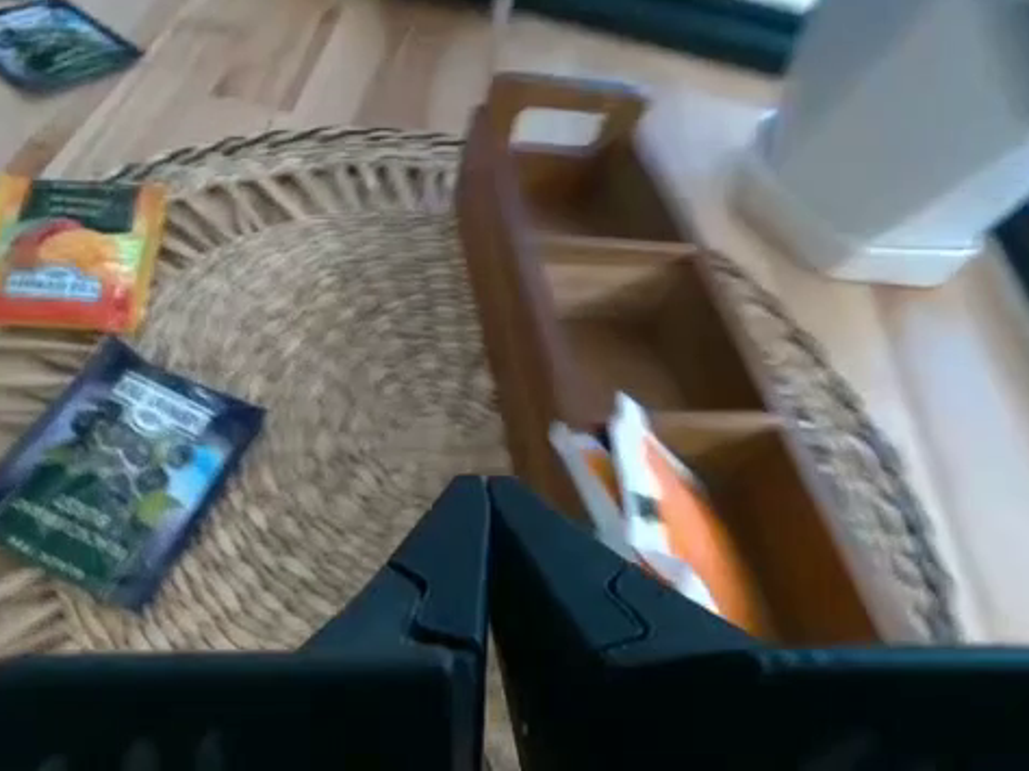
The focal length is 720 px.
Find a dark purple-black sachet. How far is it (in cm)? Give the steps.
Location: (111, 472)
Endpoints: (43, 566), (166, 369)
Size in pixels = √((166 − 43)² + (566 − 369)²) = 232 px
Physical size ≈ 7.1 cm
Distance from the camera = focal length × physical size ÷ size in pixels = 720 × 7.1 ÷ 232 = 22.0 cm
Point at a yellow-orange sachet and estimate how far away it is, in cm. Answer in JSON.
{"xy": [57, 248], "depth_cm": 26.2}
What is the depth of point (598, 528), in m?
0.18
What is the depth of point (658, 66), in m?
0.46
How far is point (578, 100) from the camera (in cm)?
28.3
